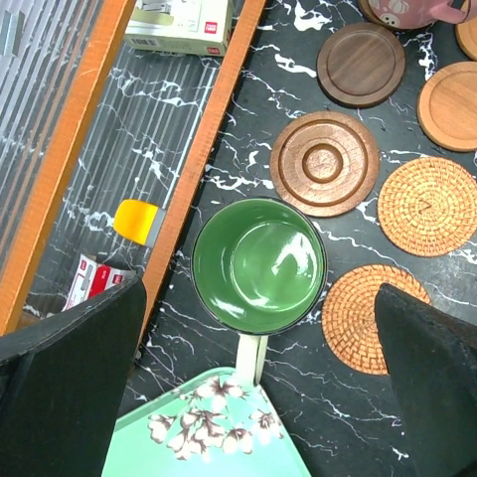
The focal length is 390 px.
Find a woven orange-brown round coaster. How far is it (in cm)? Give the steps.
Pixel: (431, 201)
Opposite edges: (394, 242), (465, 171)
Size in pixels = sqrt((465 - 394)^2 + (242 - 171)^2) = 100 px
Actual size ≈ 9.8 cm
Depth = focal length * actual size / size in pixels = 390 * 9.8 / 100 = 38.2 cm
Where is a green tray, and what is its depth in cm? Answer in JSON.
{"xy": [213, 426], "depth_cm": 39.7}
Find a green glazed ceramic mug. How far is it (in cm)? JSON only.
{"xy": [259, 258], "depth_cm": 38.8}
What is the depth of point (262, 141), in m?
0.415
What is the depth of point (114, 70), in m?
0.447
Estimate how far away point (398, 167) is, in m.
0.386
